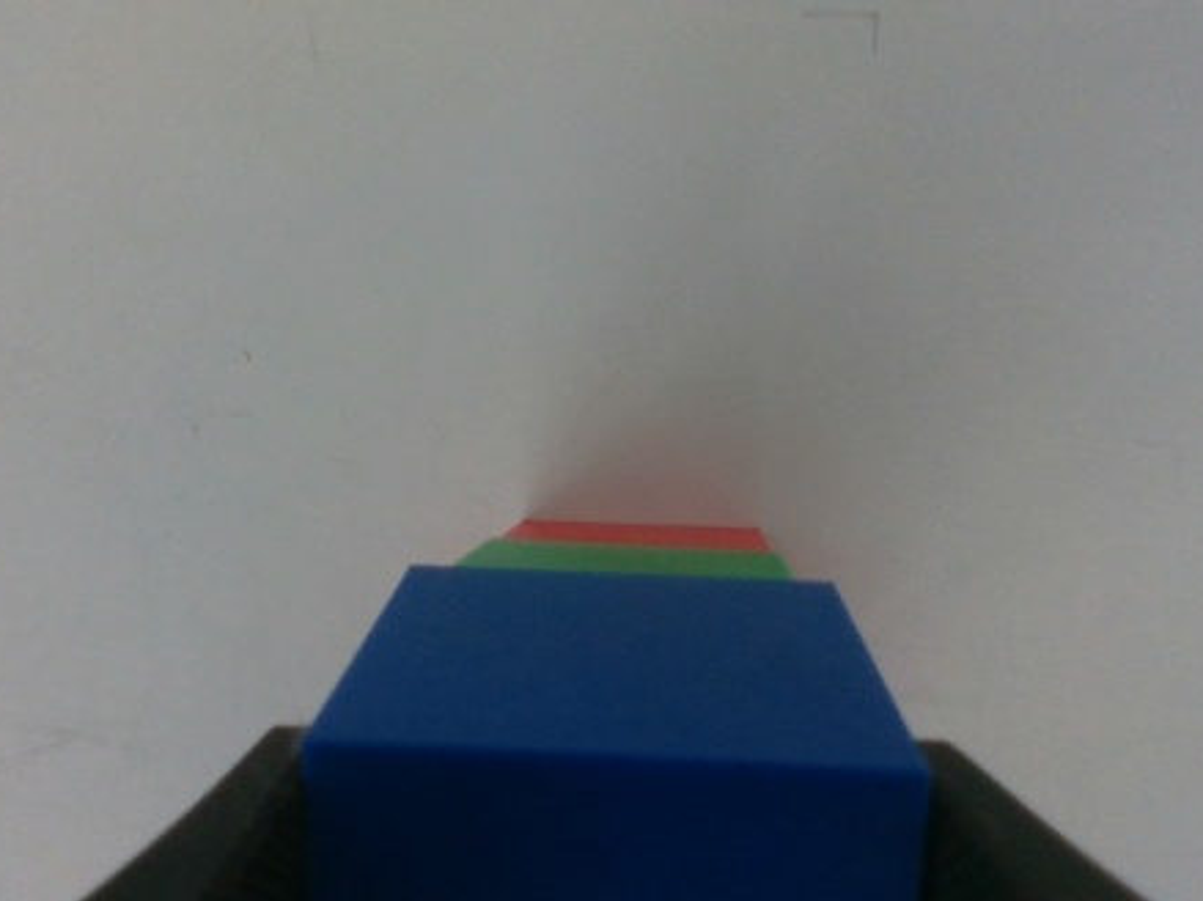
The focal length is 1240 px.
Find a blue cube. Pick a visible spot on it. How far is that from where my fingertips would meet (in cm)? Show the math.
Where the fingertips would meet: pixel (591, 835), depth ≈ 11.9 cm
Blue cube: pixel (616, 773), depth ≈ 10.6 cm
Ahead = object depth - fingertip depth = 10.6 - 11.9 = -1.3 cm
Right of the fingertips ≈ 0.1 cm
Down from the fingertips ≈ -0.9 cm
Total distance = √(ahead² + right² + down²) = √((-1.3)² + 0.1² + (-0.9)²) = 1.6 cm
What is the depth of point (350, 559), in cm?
26.1
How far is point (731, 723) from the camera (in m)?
0.114
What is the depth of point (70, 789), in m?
0.269
